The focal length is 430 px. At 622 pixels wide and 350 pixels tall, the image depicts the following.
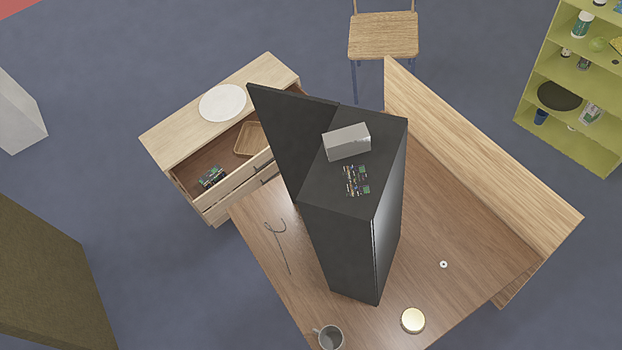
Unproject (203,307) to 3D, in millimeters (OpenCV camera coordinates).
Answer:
(-620, 764, 2445)

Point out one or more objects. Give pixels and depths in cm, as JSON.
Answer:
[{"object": "block", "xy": [346, 142], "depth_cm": 99.1}, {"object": "can", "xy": [413, 320], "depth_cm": 147.9}, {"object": "card", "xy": [355, 180], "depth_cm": 100.0}, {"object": "mug", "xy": [330, 337], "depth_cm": 152.0}]

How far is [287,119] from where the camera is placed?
1285mm

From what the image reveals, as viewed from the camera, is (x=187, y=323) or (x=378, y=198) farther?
(x=187, y=323)

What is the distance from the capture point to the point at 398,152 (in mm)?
1051

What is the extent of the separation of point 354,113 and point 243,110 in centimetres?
129.0

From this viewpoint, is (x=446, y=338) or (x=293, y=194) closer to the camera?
(x=293, y=194)

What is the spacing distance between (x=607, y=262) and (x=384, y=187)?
6.335 feet

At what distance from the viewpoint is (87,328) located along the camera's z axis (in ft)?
7.219

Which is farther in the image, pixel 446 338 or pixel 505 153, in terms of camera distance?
pixel 446 338

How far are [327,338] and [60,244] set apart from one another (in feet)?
5.952

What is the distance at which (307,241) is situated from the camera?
68.18 inches

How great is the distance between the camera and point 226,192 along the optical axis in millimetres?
2167

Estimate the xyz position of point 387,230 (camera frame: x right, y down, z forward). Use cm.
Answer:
(22.3, 16.1, 123.9)

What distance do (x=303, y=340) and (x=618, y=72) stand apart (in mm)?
2048

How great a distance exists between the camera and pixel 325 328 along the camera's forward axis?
1.467 metres

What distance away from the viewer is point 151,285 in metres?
2.565

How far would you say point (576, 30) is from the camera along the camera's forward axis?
2.144m
